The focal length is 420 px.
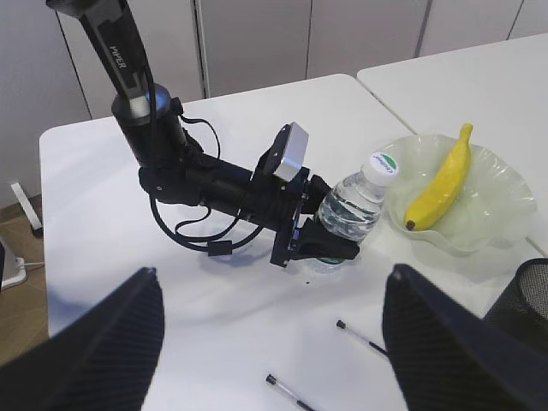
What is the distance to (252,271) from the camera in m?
0.528

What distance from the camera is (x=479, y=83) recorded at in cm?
86.9

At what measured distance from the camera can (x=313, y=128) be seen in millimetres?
749

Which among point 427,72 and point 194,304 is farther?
point 427,72

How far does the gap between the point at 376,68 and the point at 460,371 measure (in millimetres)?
911

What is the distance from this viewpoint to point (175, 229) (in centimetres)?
56.9

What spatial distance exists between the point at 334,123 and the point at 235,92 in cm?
82.8

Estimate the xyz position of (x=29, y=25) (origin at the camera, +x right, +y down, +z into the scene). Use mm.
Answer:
(-675, -449, 1159)

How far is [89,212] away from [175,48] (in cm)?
86.9

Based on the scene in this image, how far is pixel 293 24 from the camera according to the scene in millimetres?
1449

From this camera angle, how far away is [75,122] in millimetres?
1384

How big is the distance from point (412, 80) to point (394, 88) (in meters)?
0.054

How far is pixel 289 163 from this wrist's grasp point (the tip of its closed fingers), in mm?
298

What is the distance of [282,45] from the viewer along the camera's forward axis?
1484 millimetres

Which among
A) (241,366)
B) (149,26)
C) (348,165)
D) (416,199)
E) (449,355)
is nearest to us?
(449,355)

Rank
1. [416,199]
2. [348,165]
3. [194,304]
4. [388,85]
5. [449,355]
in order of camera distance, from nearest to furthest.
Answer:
[449,355], [194,304], [416,199], [348,165], [388,85]

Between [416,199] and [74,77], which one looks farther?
[74,77]

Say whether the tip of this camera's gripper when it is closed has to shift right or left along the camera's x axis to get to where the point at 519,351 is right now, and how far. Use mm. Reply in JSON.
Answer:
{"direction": "right", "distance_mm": 45}

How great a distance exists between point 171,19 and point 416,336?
1.328 m

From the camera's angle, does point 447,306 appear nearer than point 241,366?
Yes

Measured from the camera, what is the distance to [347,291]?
0.509 meters

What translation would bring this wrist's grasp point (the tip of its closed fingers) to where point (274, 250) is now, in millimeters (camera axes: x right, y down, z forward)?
(-1, 41, 337)

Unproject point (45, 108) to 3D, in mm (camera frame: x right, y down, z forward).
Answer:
(-719, -253, 1323)

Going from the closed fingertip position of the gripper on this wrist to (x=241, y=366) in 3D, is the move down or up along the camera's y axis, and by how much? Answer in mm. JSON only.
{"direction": "down", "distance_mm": 160}

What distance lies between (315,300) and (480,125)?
486mm

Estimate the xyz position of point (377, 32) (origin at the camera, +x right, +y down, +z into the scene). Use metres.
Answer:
(0.371, -0.577, 1.550)

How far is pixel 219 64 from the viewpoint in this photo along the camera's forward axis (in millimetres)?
1420
